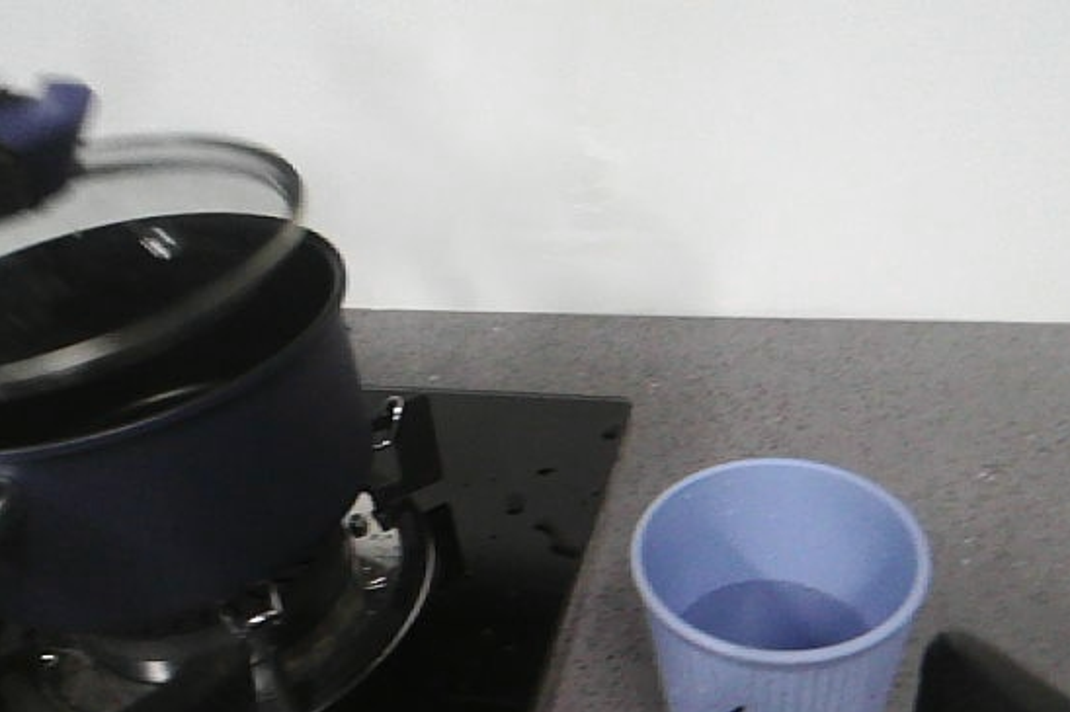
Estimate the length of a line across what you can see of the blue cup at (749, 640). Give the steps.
True size ≈ 7.4 cm
Edges: (645, 603), (890, 690)
Size in the image = √((890 − 645)² + (690 − 603)²) = 260 px
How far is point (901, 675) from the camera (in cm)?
36.7
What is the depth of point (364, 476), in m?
0.381
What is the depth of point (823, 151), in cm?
53.5
